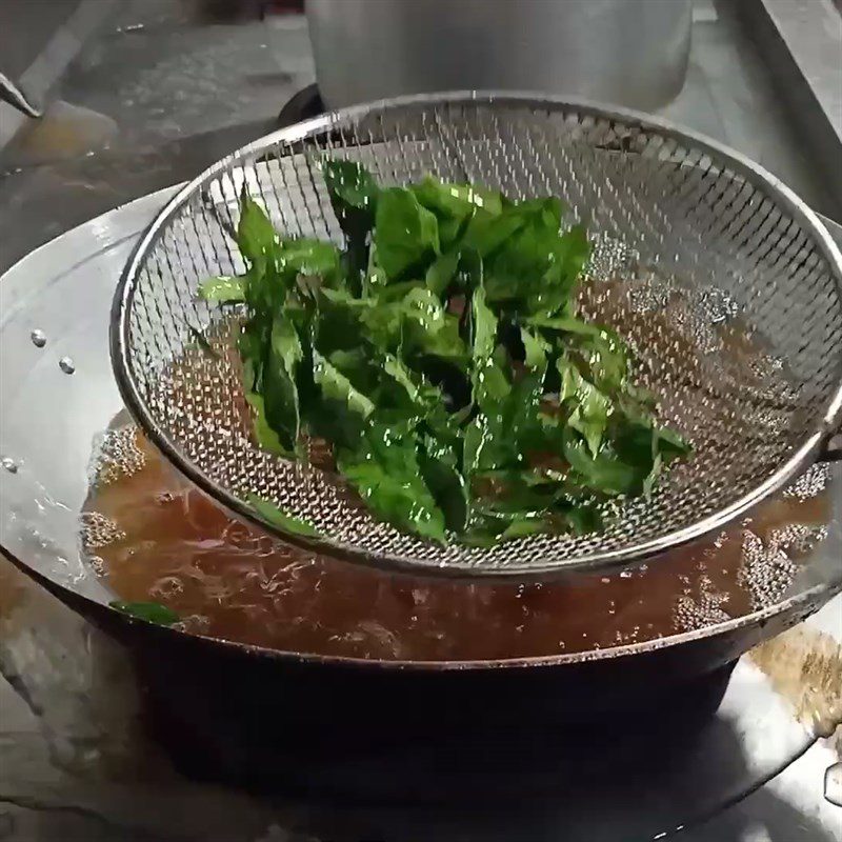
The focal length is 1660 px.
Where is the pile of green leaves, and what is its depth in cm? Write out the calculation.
Pixel: (442, 362)
Opposite edges: (240, 232), (648, 488)
Apparent size = √((648 − 240)² + (488 − 232)²) = 482 px
Real size ≈ 19.2 cm
Distance from the camera = focal length × real size ÷ apparent size = 1660 × 19.2 ÷ 482 = 66.1 cm
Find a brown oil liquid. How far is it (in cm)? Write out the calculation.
Pixel: (409, 612)
Opposite edges: (94, 559), (778, 596)
Apparent size = √((778 − 94)² + (596 − 559)²) = 685 px
Real size ≈ 27.2 cm
Distance from the camera = focal length × real size ÷ apparent size = 1660 × 27.2 ÷ 685 = 65.9 cm
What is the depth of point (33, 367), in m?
0.732
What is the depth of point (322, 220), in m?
0.789
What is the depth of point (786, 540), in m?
0.671
